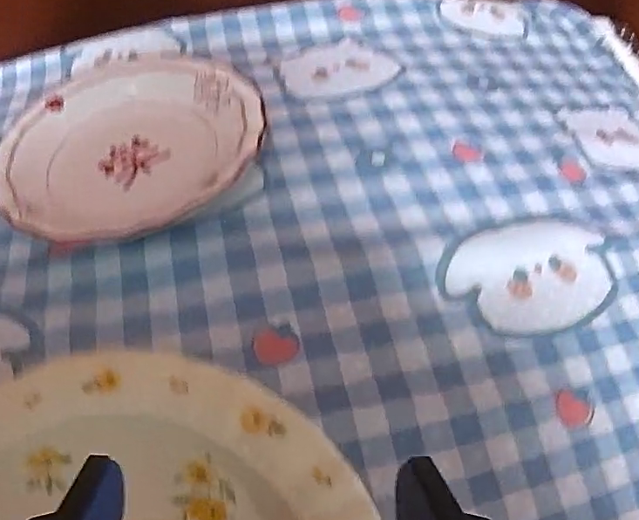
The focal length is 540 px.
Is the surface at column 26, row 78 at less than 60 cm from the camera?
yep
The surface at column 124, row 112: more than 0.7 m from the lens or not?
nope
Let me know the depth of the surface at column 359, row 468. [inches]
8.8 in
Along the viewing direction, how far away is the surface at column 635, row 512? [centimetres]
21.1 cm
